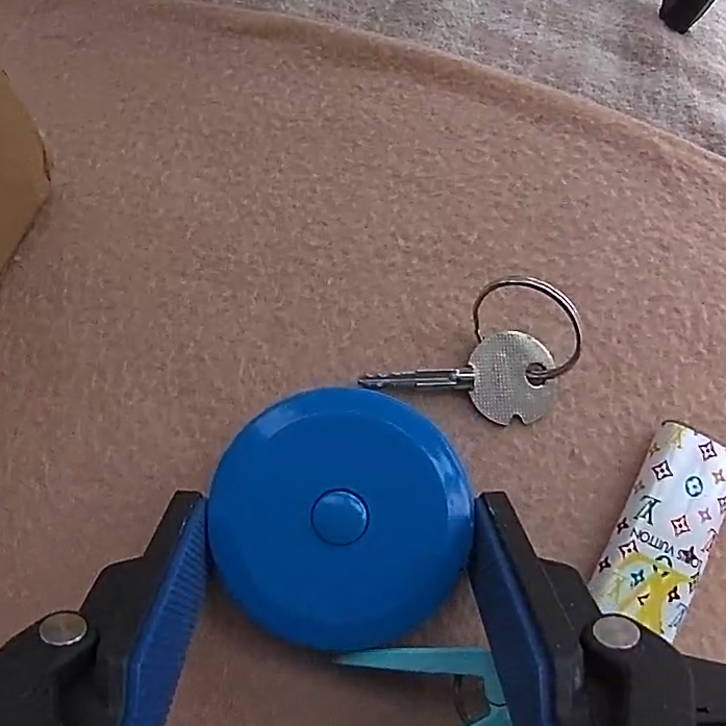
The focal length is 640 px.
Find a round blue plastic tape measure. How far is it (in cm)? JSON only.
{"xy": [336, 503], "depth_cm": 10.7}
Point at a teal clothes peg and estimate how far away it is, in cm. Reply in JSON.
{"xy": [493, 725], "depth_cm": 9.6}
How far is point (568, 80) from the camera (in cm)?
17.3
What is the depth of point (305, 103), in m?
0.166
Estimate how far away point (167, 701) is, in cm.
7.9
